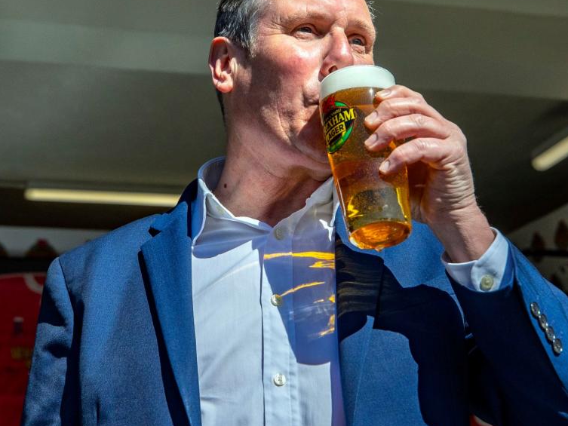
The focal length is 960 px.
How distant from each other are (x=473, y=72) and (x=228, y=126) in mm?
3507

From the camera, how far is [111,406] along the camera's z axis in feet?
3.70

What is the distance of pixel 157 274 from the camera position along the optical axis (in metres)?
1.23

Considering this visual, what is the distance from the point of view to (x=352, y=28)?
1.36 metres

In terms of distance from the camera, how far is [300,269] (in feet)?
4.20

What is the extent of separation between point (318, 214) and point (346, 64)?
211mm

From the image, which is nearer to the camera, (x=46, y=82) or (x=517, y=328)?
(x=517, y=328)

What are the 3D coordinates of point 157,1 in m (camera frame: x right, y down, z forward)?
(-0.56, -0.94, 4.26)

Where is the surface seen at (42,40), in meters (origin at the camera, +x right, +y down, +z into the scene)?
(-1.11, -0.79, 4.43)

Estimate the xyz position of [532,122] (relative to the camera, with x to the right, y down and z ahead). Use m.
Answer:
(1.47, -0.53, 5.63)

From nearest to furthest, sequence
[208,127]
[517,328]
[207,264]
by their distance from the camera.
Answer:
[517,328] < [207,264] < [208,127]

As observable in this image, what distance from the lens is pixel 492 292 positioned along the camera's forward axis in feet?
3.47

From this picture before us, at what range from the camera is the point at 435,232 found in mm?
1136

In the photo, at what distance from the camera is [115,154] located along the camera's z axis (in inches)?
238

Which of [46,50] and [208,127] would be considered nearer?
[46,50]

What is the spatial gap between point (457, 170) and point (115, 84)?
4074mm

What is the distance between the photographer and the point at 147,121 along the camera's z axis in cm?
553

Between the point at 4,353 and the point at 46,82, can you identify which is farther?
the point at 4,353

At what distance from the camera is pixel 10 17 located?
429 cm

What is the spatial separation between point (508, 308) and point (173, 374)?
393mm

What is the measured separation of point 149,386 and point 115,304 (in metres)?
0.13

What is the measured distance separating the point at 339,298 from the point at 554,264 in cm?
592

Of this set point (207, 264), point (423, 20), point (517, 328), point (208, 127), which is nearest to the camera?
point (517, 328)
